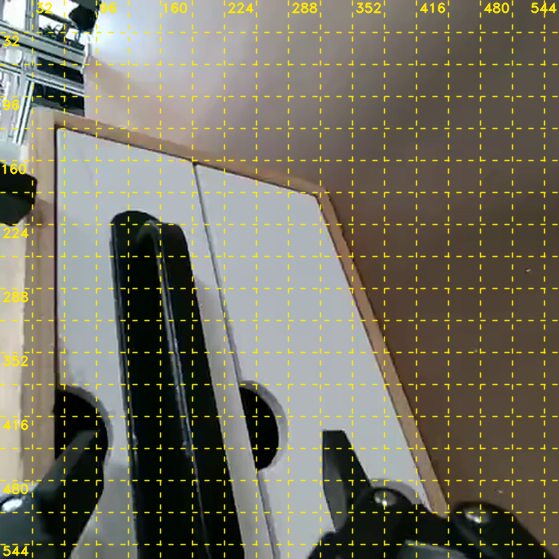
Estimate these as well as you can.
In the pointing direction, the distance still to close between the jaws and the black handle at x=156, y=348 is 32 mm.
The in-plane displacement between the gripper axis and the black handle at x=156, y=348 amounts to 25 mm to the left and 23 mm up.
